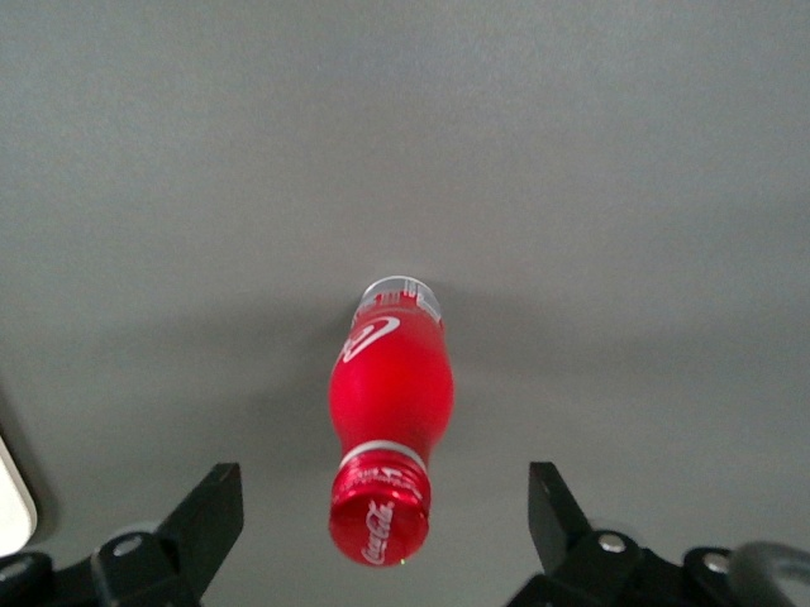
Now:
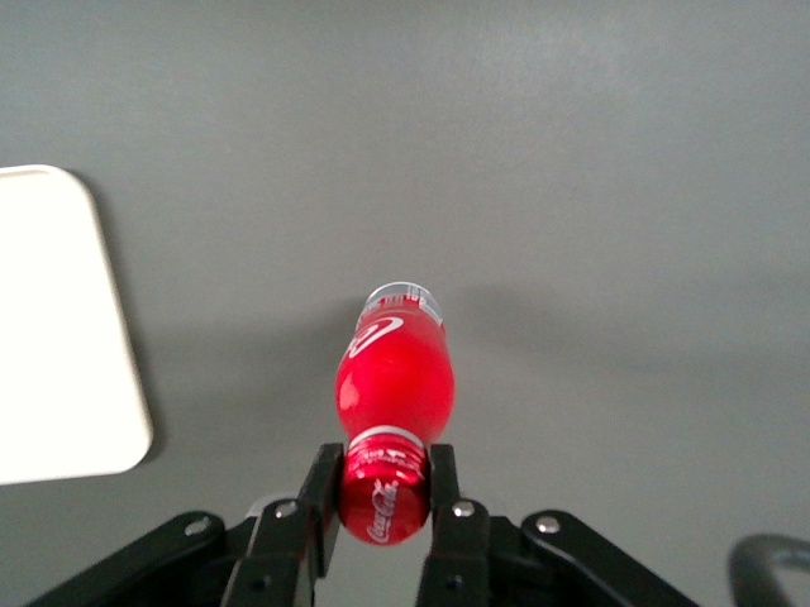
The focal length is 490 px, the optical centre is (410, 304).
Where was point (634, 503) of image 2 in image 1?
[671, 542]
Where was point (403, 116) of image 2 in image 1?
[290, 46]
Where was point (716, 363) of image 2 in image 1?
[773, 352]
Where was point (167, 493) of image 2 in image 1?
hidden
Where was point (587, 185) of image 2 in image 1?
[570, 119]
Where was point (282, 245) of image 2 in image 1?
[152, 249]
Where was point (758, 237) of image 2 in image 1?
out of view
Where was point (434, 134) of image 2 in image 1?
[339, 67]
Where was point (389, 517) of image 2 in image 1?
moved
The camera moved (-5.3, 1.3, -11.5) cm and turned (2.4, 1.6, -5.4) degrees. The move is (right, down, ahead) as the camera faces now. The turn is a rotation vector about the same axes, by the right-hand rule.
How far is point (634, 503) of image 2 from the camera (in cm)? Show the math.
In image 1: (671, 542)
Lens distortion: small
Without the rotation = (671, 542) rotated by (-2.4, -1.6, 5.4) degrees = (635, 588)
Disparity in y = 588 − 503 = 85 px
Pixels from centre = 588 − 304 = 284 px
Depth = (focal length × move down − pixels from centre × move ahead) ÷ disparity = (490 × 1.3 − 284 × (-11.5)) ÷ 85 = (637 − (-3266)) ÷ 85 = 3903 ÷ 85 = 45.9 cm
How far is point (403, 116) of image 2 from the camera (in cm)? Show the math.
In image 1: (290, 46)
Lens distortion: small
Without the rotation = (290, 46) rotated by (-2.4, -1.6, 5.4) degrees = (302, 60)
Disparity in x = 302 − 403 = -101 px
Pixels from centre = 302 − 410 = -108 px
Depth = (focal length × move right − pixels from centre × move ahead) ÷ disparity = (490 × (-5.3) − (-108) × (-11.5)) ÷ (-101) = (-2597 − 1242) ÷ (-101) = -3839 ÷ (-101) = 38.0 cm
